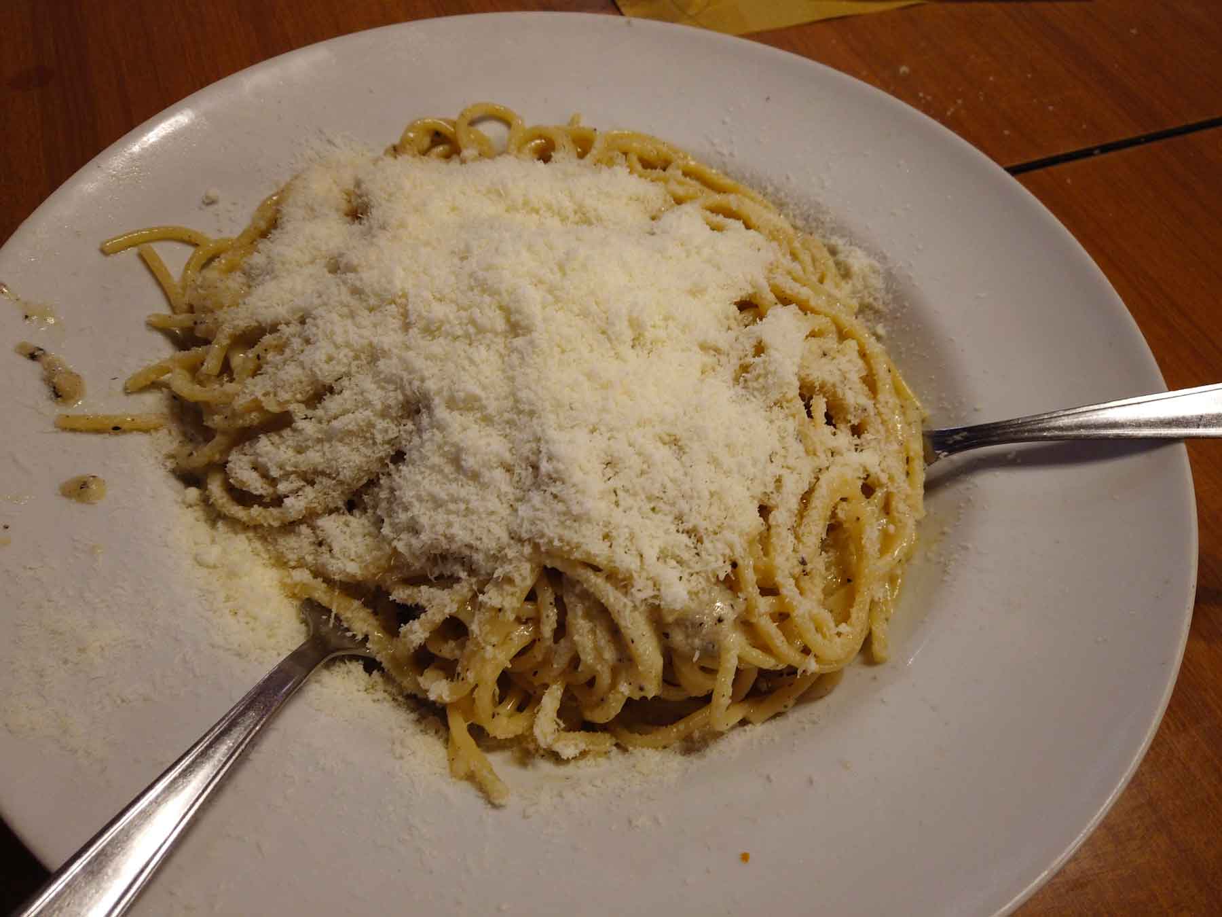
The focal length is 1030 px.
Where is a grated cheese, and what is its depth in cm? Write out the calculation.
Location: (516, 374)
Edges: (232, 320), (873, 458)
Size in pixels = sqrt((873 - 232)**2 + (458 - 320)**2) = 656 px
Physical size ~ 14.5 cm
Distance from the camera = focal length * physical size / size in pixels = 1030 * 14.5 / 656 = 22.8 cm
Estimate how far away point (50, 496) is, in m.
0.214
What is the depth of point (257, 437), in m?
0.244
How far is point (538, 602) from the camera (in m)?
0.227
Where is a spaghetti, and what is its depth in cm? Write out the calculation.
Location: (559, 599)
Edges: (58, 422), (901, 574)
Size in pixels = sqrt((901 - 58)**2 + (574 - 422)**2) = 857 px
Physical size ~ 19.7 cm
Distance from the camera = focal length * physical size / size in pixels = 1030 * 19.7 / 857 = 23.7 cm
